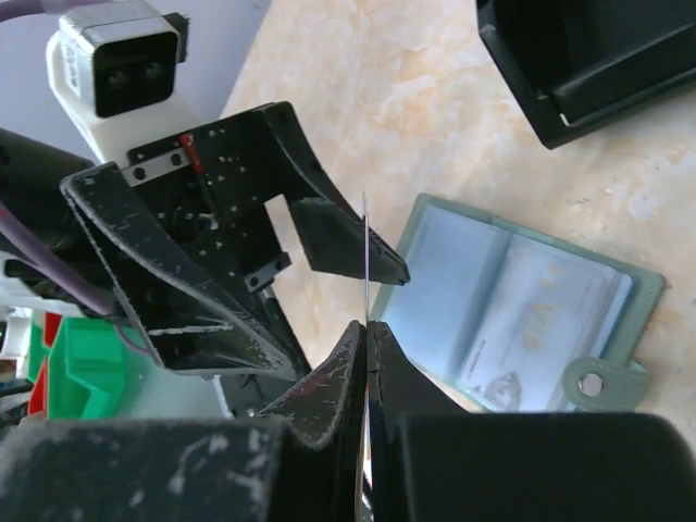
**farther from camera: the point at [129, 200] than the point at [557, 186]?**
no

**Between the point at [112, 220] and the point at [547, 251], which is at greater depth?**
It's the point at [547, 251].

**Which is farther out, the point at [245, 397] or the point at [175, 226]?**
the point at [245, 397]

